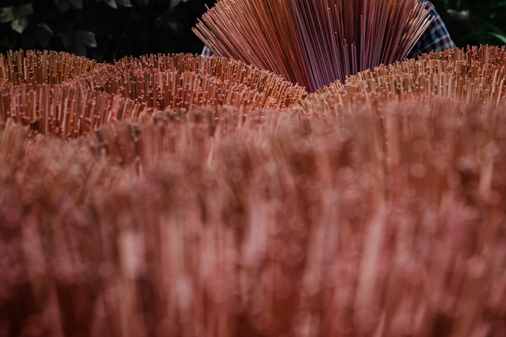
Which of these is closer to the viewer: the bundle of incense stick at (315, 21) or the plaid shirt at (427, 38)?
bundle of incense stick
